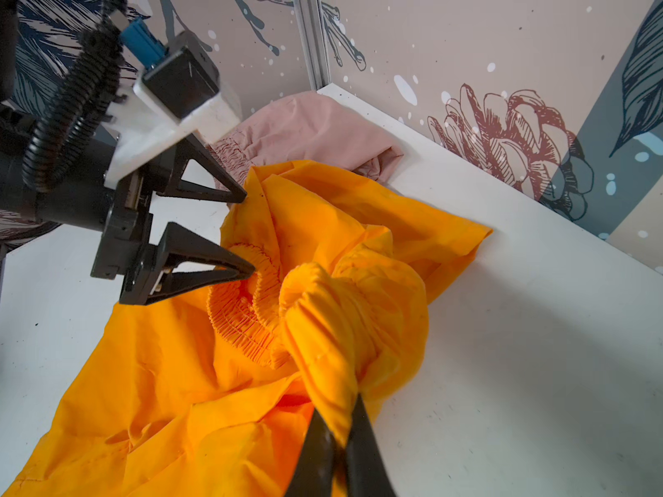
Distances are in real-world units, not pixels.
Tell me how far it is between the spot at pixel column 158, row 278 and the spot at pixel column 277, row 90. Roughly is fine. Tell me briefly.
About 61 cm apart.
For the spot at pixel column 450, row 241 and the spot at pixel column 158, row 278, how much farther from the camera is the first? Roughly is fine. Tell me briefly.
By about 15 cm.
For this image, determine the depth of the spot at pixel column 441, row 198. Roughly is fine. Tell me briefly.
41 cm or so.
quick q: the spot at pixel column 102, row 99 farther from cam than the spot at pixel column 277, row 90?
Nope
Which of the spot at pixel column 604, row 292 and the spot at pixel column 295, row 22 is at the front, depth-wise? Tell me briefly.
The spot at pixel column 604, row 292, it seems.
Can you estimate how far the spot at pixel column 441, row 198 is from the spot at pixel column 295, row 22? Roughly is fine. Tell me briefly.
Close to 50 cm.
